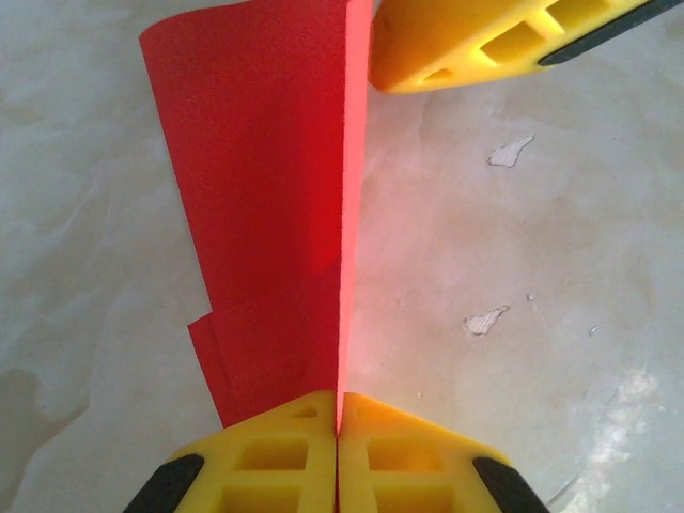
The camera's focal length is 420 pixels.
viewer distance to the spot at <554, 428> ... 0.101 meters
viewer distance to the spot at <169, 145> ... 0.132 meters
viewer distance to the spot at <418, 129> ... 0.131 meters
